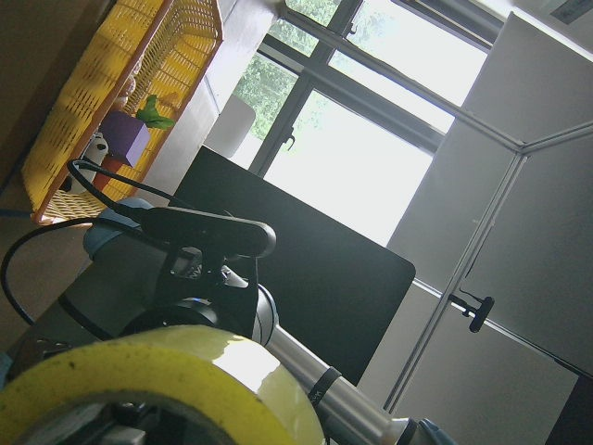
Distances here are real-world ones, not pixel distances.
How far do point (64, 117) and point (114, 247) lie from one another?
237 millimetres

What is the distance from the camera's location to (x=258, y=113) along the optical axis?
2.878 metres

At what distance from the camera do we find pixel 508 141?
4.614ft

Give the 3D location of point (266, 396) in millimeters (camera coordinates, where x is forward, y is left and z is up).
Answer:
(130, 9, -51)

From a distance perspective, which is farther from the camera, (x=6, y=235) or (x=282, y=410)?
(x=6, y=235)

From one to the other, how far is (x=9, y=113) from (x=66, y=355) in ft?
1.474

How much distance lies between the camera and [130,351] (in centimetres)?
12.6

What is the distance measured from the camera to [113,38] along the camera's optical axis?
20.84 inches

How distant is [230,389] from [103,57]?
1.711 feet

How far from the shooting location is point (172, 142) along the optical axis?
1.071 metres

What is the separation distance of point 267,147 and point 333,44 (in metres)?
1.531

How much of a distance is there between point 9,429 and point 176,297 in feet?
0.604

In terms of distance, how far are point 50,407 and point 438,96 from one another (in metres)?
1.437

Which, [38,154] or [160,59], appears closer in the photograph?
[38,154]

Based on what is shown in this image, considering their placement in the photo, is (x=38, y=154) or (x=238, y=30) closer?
(x=38, y=154)

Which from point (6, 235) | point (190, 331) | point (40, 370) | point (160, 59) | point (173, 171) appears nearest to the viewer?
point (40, 370)

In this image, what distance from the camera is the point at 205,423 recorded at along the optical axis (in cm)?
12.4

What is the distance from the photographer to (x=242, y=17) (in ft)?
3.485

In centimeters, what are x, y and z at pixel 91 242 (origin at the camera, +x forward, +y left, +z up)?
(39.5, 18.8, -1.6)

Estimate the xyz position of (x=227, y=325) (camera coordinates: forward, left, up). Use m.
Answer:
(0.290, 0.047, -0.068)

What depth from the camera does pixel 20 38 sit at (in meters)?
0.427

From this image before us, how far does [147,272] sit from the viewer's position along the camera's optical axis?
14.39 inches

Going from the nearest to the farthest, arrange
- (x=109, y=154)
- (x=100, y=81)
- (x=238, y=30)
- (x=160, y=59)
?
(x=100, y=81) → (x=109, y=154) → (x=160, y=59) → (x=238, y=30)
